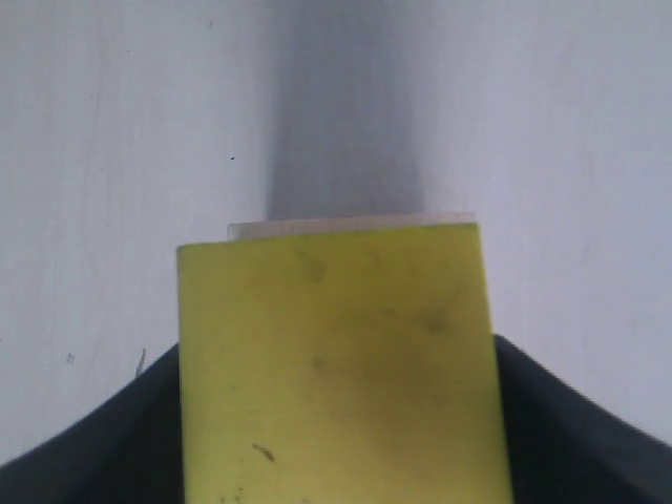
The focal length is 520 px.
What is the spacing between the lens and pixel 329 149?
244mm

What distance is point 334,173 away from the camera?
9.57 inches

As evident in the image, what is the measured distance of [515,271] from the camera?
236 millimetres

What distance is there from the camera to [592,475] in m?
0.080

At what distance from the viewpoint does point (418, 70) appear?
24.7 centimetres

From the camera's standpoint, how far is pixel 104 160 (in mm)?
247

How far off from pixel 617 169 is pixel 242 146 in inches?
6.87

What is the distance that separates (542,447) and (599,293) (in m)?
0.158

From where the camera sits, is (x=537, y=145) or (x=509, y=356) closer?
(x=509, y=356)

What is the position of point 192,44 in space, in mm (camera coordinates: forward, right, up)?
(252, -69, 90)

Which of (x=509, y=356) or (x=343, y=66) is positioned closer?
(x=509, y=356)

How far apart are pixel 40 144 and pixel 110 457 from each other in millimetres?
209

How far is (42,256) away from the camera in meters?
0.243

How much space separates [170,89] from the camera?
9.84 inches

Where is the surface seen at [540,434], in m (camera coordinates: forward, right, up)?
(0.099, 0.039, -0.038)

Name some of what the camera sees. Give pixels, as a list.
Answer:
- large cube (352,223)
- yellow cube (336,316)

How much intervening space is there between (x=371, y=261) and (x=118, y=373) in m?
0.181
